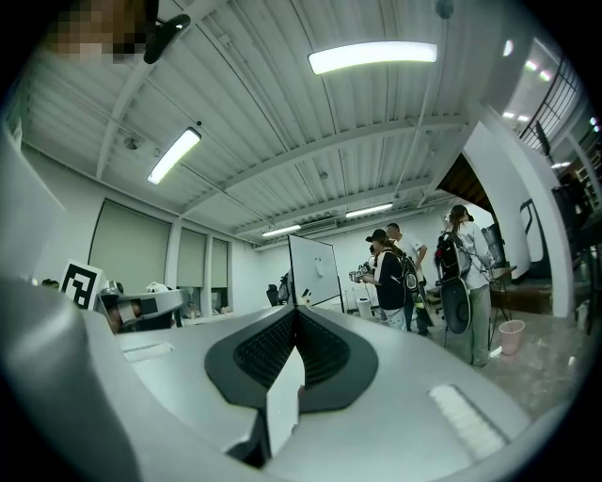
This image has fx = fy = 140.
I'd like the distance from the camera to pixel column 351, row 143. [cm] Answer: 157.5 centimetres.
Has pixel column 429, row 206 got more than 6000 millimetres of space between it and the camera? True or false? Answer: False.
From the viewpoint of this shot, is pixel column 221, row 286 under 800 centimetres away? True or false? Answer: True.
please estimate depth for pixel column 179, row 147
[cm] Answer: 108.6 centimetres.
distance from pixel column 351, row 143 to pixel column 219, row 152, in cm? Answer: 176.8 centimetres.
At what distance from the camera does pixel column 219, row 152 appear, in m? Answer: 1.652 metres.
